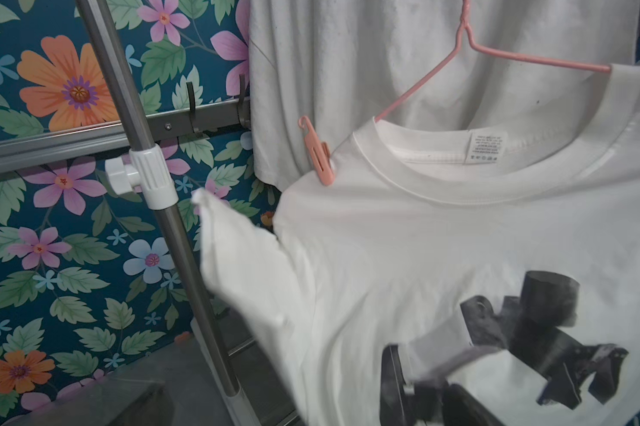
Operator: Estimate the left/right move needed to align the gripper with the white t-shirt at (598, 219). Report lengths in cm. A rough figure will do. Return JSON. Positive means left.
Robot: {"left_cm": -24}
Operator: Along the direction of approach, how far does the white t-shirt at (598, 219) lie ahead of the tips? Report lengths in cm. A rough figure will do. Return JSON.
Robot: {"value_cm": 15}
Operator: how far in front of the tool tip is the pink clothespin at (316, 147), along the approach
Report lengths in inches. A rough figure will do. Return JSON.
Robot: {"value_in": 10}
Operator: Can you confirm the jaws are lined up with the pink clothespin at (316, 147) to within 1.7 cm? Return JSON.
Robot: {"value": false}
